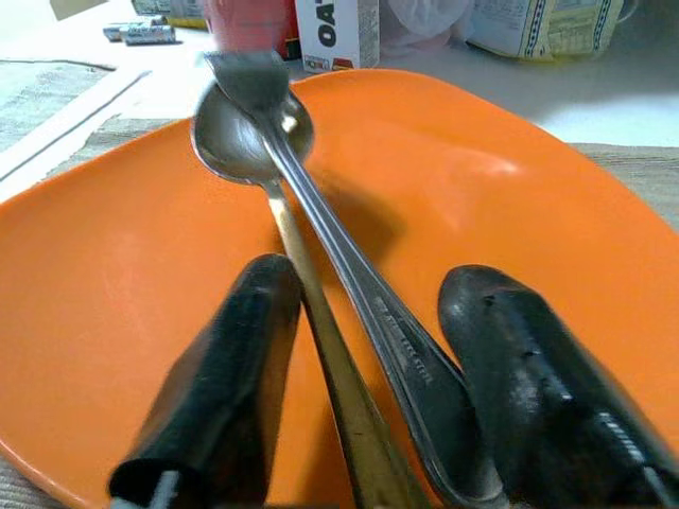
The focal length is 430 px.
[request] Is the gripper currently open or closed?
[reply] It is open.
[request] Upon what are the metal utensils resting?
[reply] An orange plate.
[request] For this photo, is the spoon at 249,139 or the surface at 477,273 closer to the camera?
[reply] surface at 477,273
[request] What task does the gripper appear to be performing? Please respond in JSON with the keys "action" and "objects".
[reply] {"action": "picking up or placing", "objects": ["fork", "spoon"]}
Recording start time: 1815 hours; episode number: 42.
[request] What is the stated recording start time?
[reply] 1815 hours.
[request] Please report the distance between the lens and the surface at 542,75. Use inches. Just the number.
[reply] 11.0
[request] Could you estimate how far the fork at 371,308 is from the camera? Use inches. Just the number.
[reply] 3.9
